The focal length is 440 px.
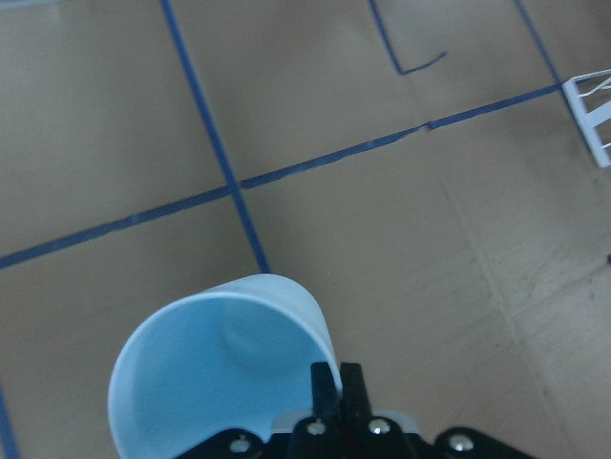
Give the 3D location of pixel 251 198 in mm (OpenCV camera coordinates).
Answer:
(-57, -34, 452)

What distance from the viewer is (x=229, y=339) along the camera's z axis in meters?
0.219

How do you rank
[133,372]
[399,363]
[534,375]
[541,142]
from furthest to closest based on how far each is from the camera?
[541,142] → [534,375] → [399,363] → [133,372]

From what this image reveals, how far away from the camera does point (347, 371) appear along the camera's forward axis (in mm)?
150

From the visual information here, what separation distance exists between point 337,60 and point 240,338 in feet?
1.328

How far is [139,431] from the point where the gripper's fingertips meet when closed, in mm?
76

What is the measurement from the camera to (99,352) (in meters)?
0.378

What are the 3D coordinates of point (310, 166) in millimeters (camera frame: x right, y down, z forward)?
(3, -70, 481)

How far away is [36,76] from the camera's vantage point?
42.2 cm

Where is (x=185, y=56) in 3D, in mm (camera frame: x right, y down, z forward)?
(-130, -186, 472)

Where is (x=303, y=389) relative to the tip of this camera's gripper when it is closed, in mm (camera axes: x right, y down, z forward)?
(-15, 16, 44)

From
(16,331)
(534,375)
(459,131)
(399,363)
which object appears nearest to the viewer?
(16,331)

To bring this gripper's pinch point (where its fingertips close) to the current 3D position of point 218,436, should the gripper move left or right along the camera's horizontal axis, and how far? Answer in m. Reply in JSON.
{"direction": "left", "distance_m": 0.034}

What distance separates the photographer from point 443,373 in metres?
0.463

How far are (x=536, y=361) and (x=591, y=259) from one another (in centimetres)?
16.4

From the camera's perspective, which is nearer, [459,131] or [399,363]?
[399,363]

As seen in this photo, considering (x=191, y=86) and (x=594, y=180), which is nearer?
(x=191, y=86)

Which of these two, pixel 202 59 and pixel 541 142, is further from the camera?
pixel 541 142

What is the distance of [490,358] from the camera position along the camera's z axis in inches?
19.05

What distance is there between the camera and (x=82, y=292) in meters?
0.386

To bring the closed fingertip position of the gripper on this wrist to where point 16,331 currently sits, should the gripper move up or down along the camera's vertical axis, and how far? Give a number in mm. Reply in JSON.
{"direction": "down", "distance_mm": 25}

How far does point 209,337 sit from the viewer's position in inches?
8.26

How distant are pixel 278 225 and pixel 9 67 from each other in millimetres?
295

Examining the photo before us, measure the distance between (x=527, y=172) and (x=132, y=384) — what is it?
0.547m

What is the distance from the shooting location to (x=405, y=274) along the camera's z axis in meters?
0.480

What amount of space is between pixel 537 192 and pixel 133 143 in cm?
48.4

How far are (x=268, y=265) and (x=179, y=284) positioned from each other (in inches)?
3.39
